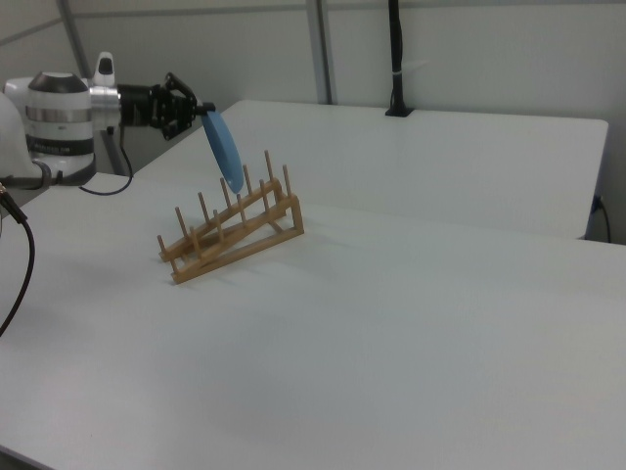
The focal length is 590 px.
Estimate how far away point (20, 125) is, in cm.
76.3
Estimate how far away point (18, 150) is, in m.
0.769
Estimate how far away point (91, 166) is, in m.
0.986
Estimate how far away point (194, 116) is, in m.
1.141
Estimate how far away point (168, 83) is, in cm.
108.7
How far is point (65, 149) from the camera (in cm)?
93.7
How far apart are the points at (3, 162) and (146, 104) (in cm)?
35.7
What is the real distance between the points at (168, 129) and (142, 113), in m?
0.080
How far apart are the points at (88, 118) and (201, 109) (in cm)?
23.9
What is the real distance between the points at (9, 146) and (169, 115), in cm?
40.6
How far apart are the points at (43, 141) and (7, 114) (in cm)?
20.5
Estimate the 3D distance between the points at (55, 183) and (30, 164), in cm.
9.0
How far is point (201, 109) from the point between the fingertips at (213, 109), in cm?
3.1
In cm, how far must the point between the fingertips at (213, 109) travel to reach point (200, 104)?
3.4
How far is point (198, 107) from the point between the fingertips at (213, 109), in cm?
3.7
